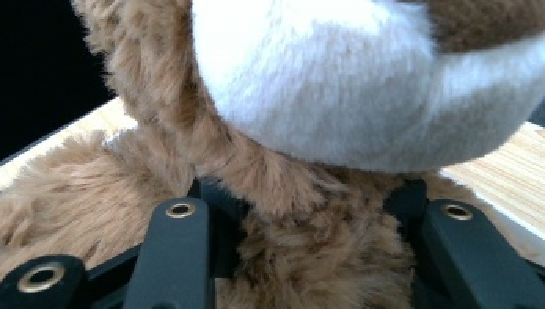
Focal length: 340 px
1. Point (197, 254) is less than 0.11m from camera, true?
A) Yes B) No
A
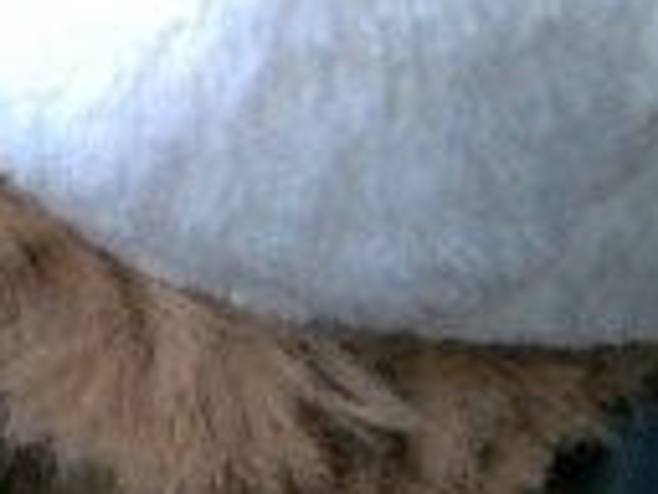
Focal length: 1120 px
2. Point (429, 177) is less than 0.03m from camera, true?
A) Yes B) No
B
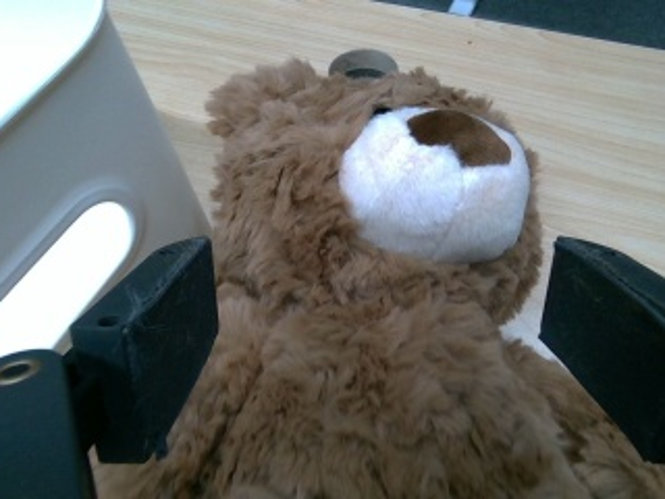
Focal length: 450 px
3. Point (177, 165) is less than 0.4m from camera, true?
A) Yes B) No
A
